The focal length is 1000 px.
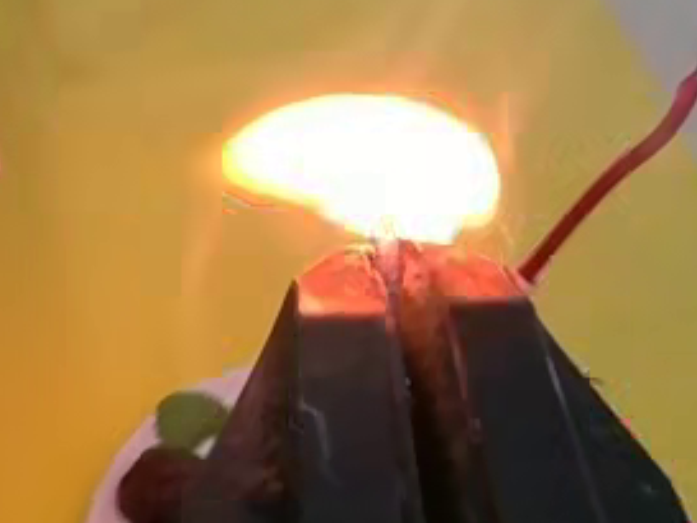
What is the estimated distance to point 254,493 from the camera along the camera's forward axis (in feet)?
0.228

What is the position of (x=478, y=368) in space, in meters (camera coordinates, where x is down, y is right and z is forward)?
(0.008, 0.009, 0.075)

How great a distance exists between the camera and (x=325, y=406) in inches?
2.82

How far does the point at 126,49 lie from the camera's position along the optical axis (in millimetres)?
306

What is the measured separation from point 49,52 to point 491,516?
0.257 metres

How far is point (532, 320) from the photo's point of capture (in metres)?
0.080

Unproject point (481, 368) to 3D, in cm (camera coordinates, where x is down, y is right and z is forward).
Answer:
(0.8, 1.0, 7.5)

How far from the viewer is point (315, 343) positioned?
78 millimetres

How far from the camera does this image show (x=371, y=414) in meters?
0.072

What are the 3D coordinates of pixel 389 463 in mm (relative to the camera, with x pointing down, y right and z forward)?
(13, 3, 68)

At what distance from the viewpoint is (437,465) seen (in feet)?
0.240

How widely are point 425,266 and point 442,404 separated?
0.056ft

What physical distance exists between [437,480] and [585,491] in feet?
0.035

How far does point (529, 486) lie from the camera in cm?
6.7

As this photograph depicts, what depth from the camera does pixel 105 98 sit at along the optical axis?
0.950 ft

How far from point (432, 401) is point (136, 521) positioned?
144 mm

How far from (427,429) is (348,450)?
0.40 inches
